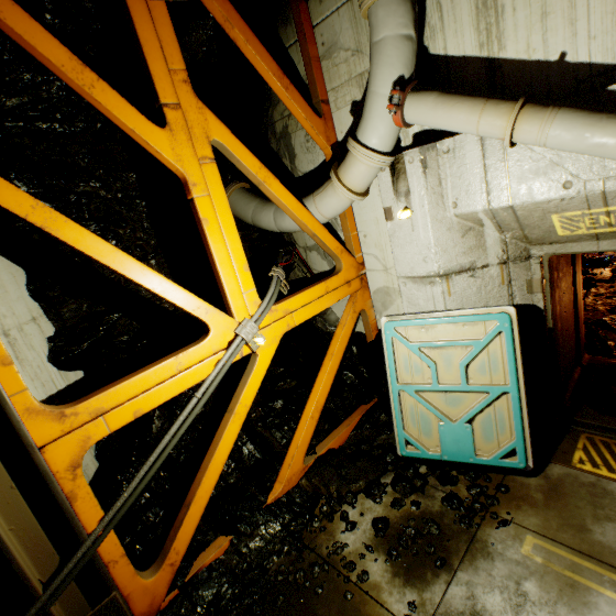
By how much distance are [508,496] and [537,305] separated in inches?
91.5

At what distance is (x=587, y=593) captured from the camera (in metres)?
3.08

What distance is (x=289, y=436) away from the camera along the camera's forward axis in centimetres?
560

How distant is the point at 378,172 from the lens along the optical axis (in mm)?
4477

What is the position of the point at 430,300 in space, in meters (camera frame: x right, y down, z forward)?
(1.65, -0.10, 4.71)

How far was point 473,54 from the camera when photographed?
367 cm

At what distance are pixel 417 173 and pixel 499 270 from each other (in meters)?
1.58

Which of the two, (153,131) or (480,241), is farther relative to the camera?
(480,241)

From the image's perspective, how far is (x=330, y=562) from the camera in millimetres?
3952

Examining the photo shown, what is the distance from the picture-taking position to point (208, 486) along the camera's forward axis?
406 centimetres

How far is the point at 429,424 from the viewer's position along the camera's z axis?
4.68 metres

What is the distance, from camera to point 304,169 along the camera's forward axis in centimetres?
594

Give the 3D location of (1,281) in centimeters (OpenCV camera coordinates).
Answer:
(-344, -30, 399)

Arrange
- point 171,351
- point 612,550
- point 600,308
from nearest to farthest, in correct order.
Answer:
point 612,550
point 171,351
point 600,308

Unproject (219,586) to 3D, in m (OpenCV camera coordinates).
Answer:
(-0.97, 3.07, 3.92)

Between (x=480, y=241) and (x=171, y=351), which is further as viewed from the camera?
(x=171, y=351)

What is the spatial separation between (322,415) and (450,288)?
9.90 feet

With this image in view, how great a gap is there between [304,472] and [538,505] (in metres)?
2.87

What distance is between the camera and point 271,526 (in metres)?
4.47

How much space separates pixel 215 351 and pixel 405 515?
3.00 m

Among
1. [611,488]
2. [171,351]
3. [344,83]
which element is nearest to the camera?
[611,488]

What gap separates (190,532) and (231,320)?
2.39 m

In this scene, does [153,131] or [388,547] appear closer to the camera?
[153,131]
